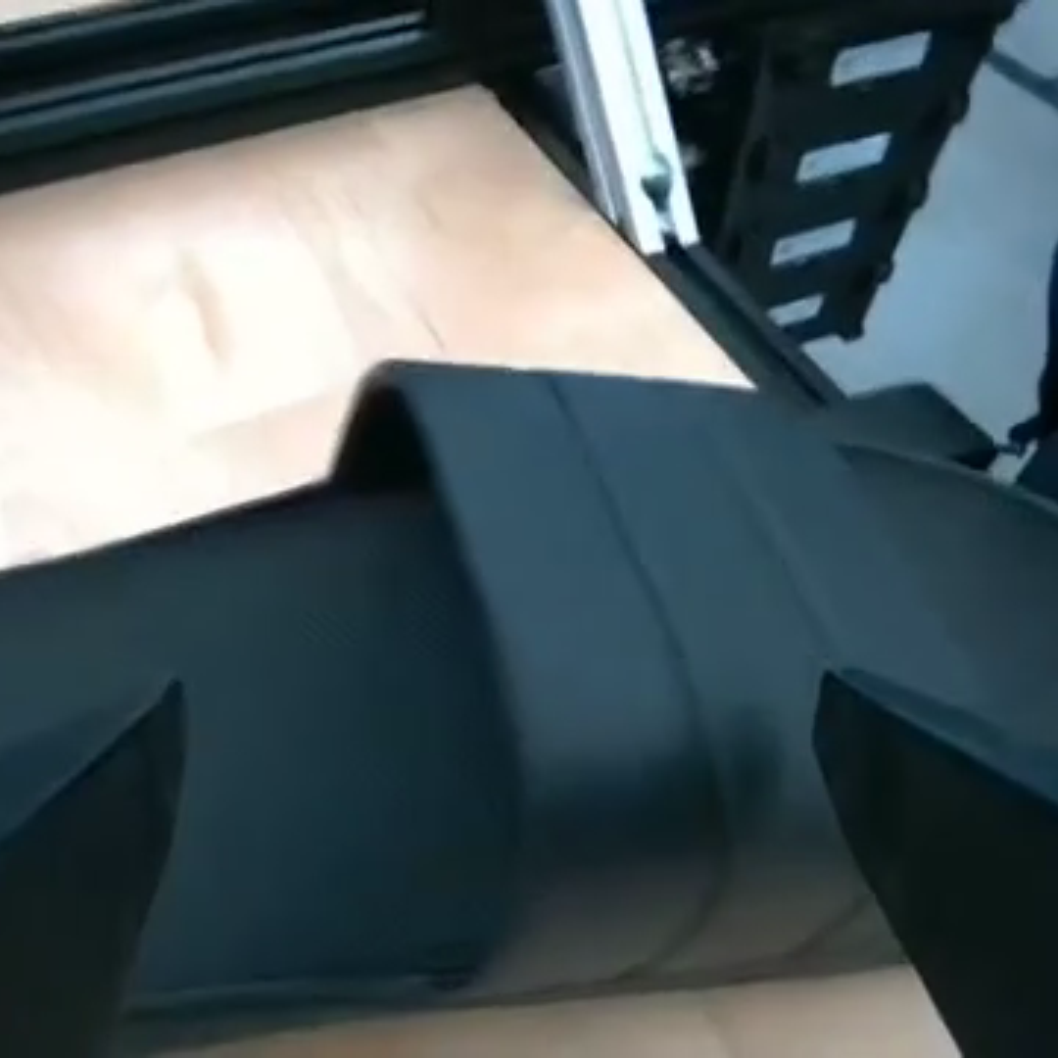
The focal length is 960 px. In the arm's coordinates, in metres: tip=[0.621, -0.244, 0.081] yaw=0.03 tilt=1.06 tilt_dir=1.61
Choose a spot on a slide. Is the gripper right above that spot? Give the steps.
Slide: at (436, 733)
Where the gripper would land: (502, 704)
Offset right in the image ≈ -0.008 m
Offset up in the image ≈ 0.010 m (measured in the arm's xy plane; from this camera angle, the point appears below the landing spot)
Image right, in the arm's axes = (cos(yaw), sin(yaw)) = (cos(0.03), sin(0.03)) = (1.000, 0.030)
Image up, in the arm's axes = (-sin(yaw), cos(yaw)) = (-0.030, 1.000)
Move = offset right · image right + offset up · image up = -0.008 · (1.000, 0.030) + 0.010 · (-0.030, 1.000) = (-0.008, 0.010) m
New position = tip + move = (0.621, -0.244) + (-0.008, 0.010) = (0.613, -0.234) m
Distance to move = √((-0.008)² + 0.010²) = 0.013 m
Lined up (within 0.02 m)? 0.013 < 0.02, so yes
